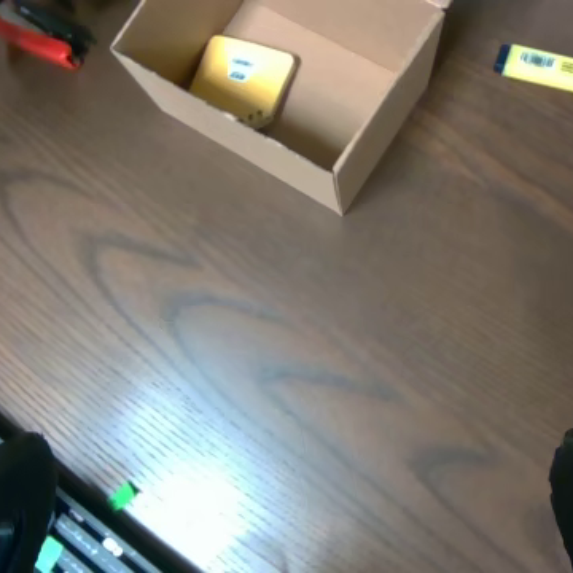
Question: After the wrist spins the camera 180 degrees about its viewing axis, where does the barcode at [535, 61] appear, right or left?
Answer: left

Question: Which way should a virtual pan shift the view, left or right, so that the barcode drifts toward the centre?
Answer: right

